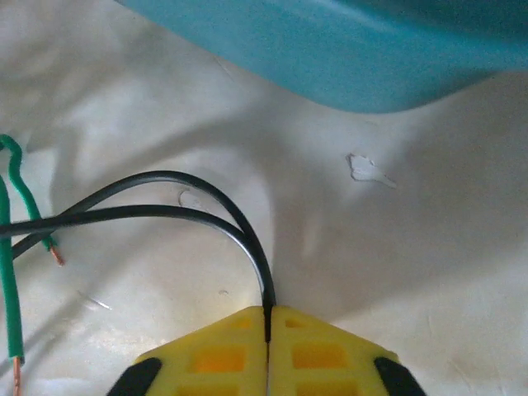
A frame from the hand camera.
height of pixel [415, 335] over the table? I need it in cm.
0.0 cm
